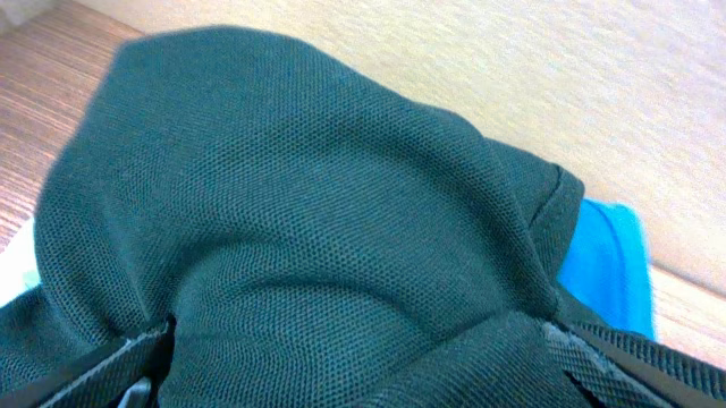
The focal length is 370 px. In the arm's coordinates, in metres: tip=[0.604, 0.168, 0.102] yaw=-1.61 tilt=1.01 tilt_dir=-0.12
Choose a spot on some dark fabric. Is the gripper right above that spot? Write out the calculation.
Dark fabric: at (278, 204)
Where the gripper would land: (360, 334)
Gap right in the picture ≈ -0.022 m
Gap up in the picture ≈ 0.020 m
Picture right, in the arm's axes = (cos(yaw), sin(yaw)) = (cos(-1.61), sin(-1.61)) = (-0.039, -0.999)
Picture up, in the arm's axes = (-sin(yaw), cos(yaw)) = (0.999, -0.039)
Move = gap right * picture right + gap up * picture up = -0.022 * (-0.039, -0.999) + 0.020 * (0.999, -0.039) = (0.021, 0.021) m
New position = tip + move = (0.604, 0.168) + (0.021, 0.021) = (0.625, 0.189) m
Length of the move = sqrt(0.021^2 + 0.021^2) = 0.030 m
Lined up (within 0.02 m)? 0.030 >= 0.02, so no
